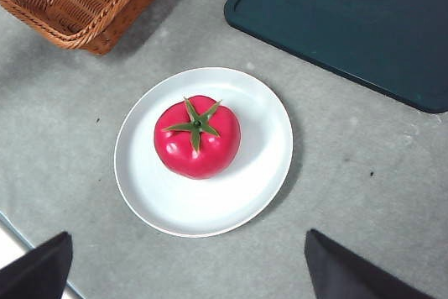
Gripper fingertips — closer to the tomato at column 197, row 131 or the dark tray at column 365, row 14? Answer in a sentence.
Of the tomato at column 197, row 131 and the dark tray at column 365, row 14, the manipulator's fingertips sit nearer to the tomato.
What's the fingertip-to-target distance if the target is the white plate at column 183, row 207 in centimetres? Answer in a sentence.
Measured at the fingertips, my distance to the white plate at column 183, row 207 is 25.6 centimeters.
